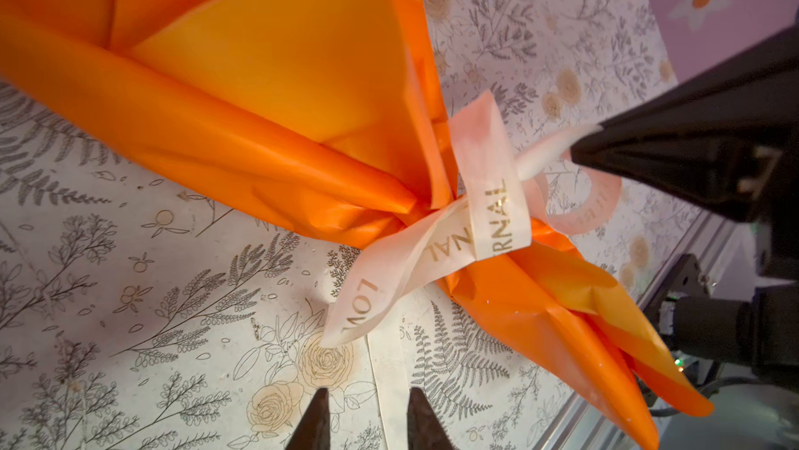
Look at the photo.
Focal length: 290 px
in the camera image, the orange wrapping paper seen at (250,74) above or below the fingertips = above
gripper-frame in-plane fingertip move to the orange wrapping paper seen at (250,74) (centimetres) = left: 4.1 / up: 8.8
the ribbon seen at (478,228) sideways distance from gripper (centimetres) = right: 5.3
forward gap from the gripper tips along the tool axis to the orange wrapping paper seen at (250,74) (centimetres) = 5.5
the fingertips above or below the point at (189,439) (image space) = above
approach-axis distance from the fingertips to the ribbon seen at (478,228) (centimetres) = 6.5
